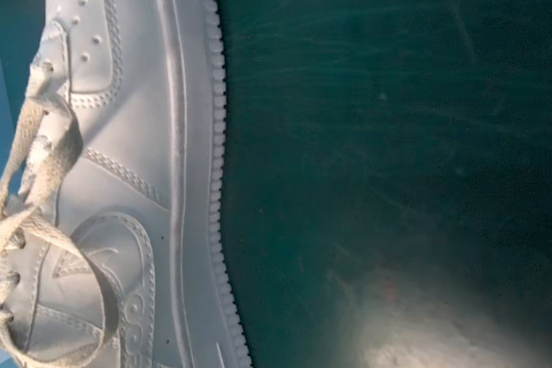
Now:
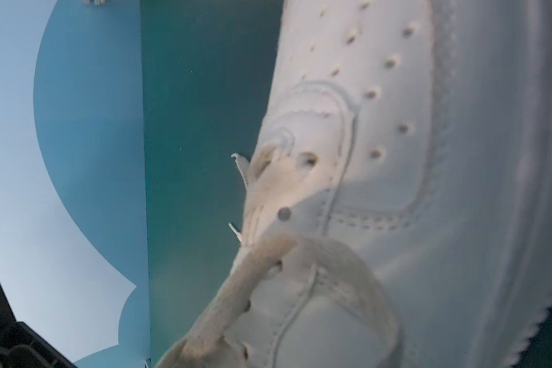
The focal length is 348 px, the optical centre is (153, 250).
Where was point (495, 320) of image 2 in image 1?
[180, 158]
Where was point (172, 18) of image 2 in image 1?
[17, 19]
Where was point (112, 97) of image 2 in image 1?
out of view
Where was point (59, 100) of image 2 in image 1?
out of view
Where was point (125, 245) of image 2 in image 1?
hidden
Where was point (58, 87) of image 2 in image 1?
out of view
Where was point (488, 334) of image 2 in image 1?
[178, 167]
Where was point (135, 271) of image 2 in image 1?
hidden
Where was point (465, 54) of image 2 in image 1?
out of view
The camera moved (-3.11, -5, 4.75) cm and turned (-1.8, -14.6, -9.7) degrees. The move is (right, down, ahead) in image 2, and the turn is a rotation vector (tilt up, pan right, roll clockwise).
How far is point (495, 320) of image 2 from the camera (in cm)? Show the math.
Same point in image 1: (180, 158)
Lens distortion: small, but non-square pixels can throw off triangulation
Depth by eye: about 8.4 cm
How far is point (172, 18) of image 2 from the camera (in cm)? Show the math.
Same point in image 1: (17, 19)
Lens distortion: small, but non-square pixels can throw off triangulation
Depth by eye: about 42.4 cm
